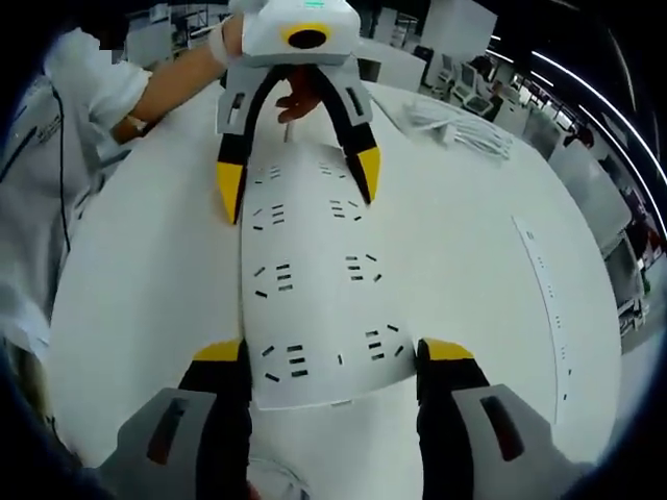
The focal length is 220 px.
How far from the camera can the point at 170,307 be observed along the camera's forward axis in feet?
0.411

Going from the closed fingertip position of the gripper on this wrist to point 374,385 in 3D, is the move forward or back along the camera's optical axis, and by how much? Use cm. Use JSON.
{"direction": "back", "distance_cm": 3.4}

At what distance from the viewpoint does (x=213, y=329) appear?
0.124 metres

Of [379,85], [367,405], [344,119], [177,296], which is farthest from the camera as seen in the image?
[379,85]

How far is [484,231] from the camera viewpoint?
0.659 ft

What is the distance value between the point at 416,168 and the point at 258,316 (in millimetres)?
234

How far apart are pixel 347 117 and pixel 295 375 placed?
0.177 meters

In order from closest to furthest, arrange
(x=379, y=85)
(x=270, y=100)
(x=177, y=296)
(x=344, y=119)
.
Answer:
(x=177, y=296) < (x=344, y=119) < (x=270, y=100) < (x=379, y=85)

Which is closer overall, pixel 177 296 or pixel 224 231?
pixel 177 296

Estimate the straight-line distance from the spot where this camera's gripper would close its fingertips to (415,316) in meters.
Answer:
0.052

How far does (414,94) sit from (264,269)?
1.924 feet

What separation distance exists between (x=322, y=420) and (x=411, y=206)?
194 mm

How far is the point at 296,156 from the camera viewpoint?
170mm

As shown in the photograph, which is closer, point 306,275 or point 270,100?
point 306,275

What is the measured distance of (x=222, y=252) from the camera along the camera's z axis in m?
0.155

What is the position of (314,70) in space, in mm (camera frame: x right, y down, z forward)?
(-15, -142, 132)

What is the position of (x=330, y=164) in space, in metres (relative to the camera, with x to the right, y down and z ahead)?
(-0.002, -0.071, 0.175)

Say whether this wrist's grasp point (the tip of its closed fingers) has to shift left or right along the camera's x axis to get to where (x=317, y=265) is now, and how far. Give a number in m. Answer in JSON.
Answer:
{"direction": "left", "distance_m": 0.020}

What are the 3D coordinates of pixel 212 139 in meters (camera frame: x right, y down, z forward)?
(-0.162, -0.148, 0.236)

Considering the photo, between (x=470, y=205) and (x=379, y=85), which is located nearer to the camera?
(x=470, y=205)

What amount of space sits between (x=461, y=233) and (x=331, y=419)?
0.644 ft

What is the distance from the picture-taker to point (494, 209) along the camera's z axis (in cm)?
22.6

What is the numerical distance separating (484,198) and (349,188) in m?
0.199

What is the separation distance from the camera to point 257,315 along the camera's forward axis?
0.109 metres

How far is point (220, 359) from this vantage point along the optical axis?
0.260 feet

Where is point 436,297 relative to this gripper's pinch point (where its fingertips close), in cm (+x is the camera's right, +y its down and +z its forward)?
(6.9, -1.8, 2.7)

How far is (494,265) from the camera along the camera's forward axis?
0.588 feet
